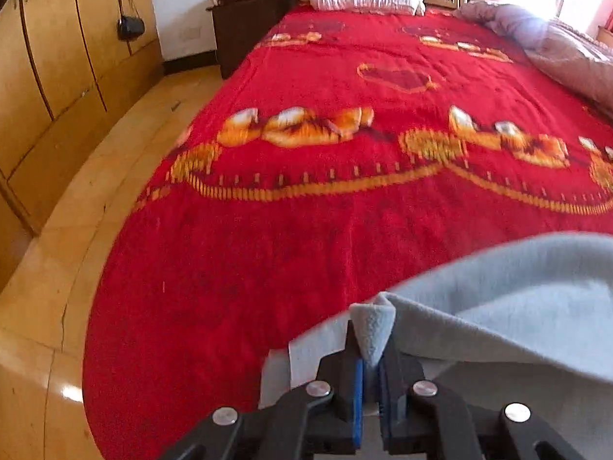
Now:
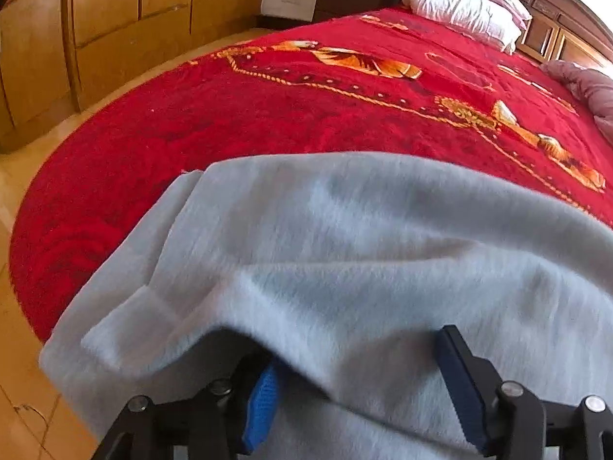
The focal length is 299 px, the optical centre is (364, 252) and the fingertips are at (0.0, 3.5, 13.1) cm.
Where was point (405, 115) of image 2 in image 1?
[389, 191]
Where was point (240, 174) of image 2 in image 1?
[321, 338]
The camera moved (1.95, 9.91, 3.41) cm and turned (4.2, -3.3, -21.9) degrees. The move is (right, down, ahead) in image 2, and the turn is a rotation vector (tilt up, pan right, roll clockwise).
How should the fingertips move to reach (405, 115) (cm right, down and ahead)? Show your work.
In image 1: (389, 191)
Lens distortion: too large to triangulate
Estimated depth ~ 24.4 cm
Right of the camera ~ 3.6 cm
Down from the camera ~ -12.1 cm
Offset = (right, down, depth) - fingertips = (3.6, -12.1, 24.4) - (0.0, 3.5, 13.1) = (3.6, -15.6, 11.3) cm
Is that point where the fingertips would close? no
